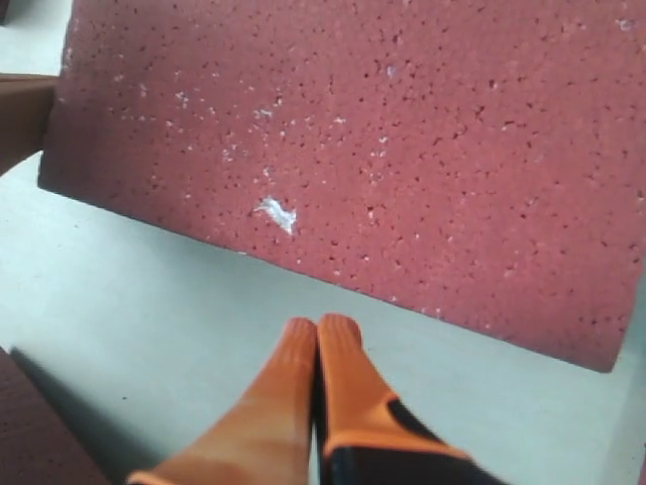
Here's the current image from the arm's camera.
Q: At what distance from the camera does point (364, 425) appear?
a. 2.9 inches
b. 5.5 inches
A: a. 2.9 inches
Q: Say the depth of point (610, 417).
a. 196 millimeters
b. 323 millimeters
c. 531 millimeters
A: a. 196 millimeters
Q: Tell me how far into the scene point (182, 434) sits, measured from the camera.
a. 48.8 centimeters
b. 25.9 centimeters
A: b. 25.9 centimeters
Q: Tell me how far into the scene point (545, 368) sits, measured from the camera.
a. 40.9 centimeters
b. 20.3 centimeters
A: b. 20.3 centimeters
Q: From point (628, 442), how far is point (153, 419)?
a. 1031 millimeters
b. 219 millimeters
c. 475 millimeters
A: b. 219 millimeters
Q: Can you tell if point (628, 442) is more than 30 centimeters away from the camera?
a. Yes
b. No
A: b. No
